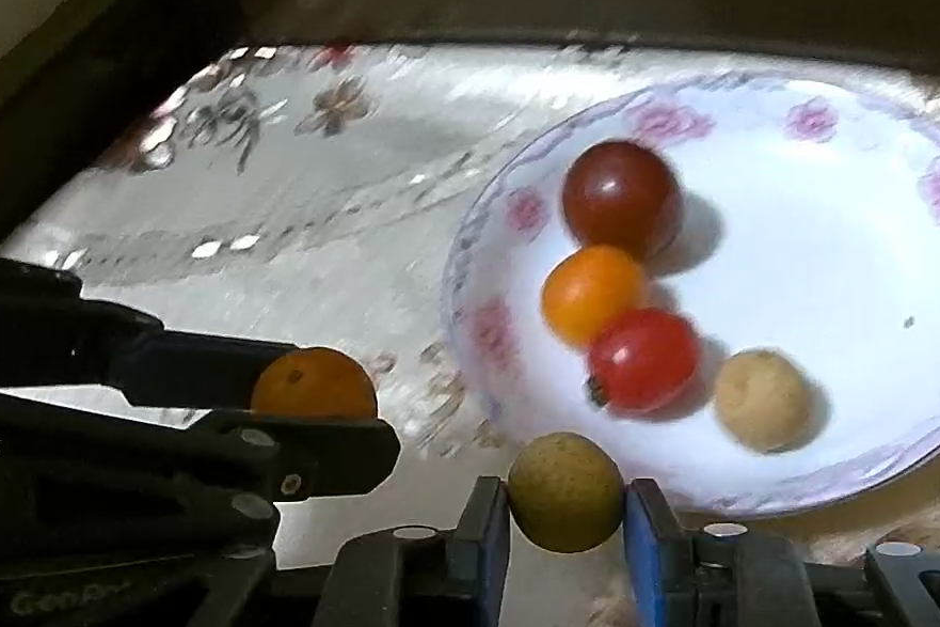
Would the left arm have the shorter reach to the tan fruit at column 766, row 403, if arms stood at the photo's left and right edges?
No.
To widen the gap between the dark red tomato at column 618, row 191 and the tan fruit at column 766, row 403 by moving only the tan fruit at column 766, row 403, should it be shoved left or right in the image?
Right.
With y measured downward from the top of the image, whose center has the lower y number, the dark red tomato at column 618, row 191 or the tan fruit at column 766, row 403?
The dark red tomato.
